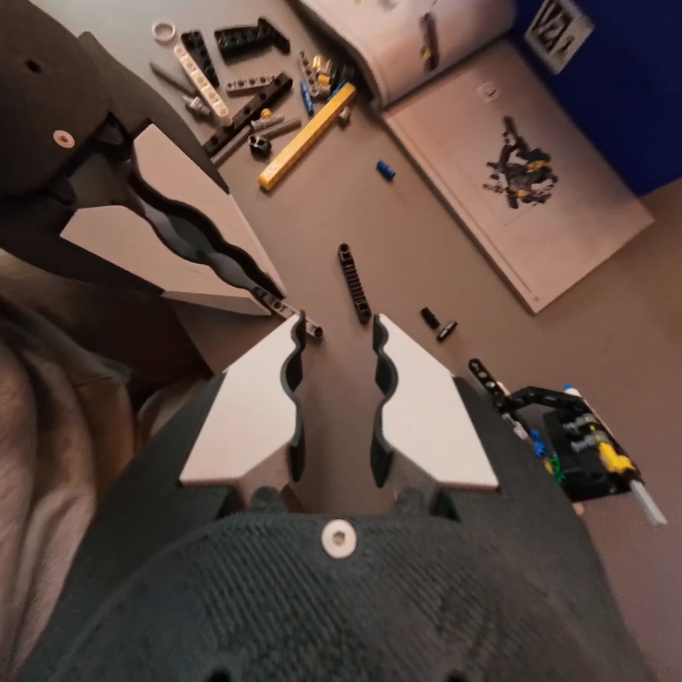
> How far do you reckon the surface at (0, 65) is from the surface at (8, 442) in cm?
16 centimeters
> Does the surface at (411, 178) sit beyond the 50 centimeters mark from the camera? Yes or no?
no
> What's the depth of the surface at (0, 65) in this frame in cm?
10 centimeters
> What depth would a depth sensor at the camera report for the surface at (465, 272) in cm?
21 centimeters
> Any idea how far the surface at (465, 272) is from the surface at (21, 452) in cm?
28 centimeters
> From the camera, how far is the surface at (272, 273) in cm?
17 centimeters
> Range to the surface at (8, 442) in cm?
14 centimeters
